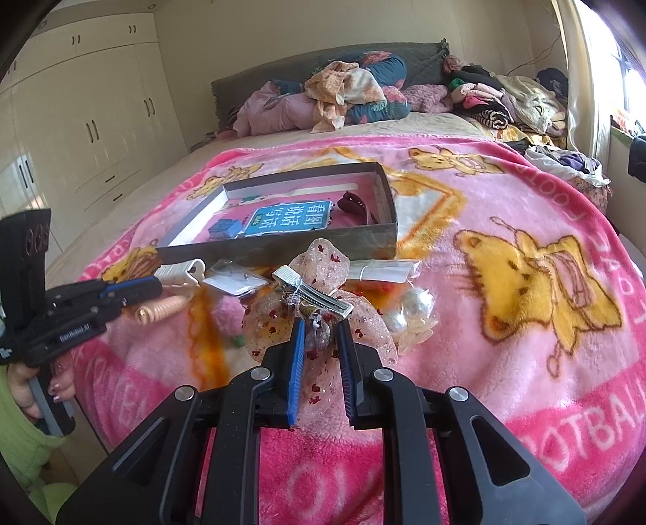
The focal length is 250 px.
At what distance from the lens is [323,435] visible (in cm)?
13.4

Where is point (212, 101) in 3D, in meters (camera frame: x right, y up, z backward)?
(-1.194, 1.804, -2.106)

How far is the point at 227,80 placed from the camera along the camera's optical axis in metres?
1.80

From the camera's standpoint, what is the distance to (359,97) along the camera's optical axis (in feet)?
3.32

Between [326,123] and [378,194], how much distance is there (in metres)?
0.88

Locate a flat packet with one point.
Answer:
(380, 272)

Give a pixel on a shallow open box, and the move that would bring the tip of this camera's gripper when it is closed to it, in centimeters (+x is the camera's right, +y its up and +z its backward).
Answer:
[282,246], offset (-4.1, 5.5, -12.3)

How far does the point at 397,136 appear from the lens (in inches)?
27.16

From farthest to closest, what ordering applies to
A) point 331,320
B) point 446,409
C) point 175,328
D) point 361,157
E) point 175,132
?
point 175,132 → point 361,157 → point 175,328 → point 331,320 → point 446,409

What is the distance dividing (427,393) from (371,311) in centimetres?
6.3

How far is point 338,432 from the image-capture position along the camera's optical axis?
0.439ft

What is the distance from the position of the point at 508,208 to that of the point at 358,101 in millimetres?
1051

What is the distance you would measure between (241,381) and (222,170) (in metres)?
0.76

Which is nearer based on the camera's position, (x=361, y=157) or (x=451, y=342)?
(x=451, y=342)

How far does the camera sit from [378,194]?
0.37 metres

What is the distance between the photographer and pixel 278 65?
165.6 cm

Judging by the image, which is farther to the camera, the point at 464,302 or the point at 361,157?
the point at 361,157

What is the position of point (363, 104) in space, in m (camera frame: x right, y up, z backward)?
(0.211, 0.801, -1.040)

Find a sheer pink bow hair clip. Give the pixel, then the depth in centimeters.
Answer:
(322, 287), 13.5 centimeters

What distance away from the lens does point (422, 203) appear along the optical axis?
331mm
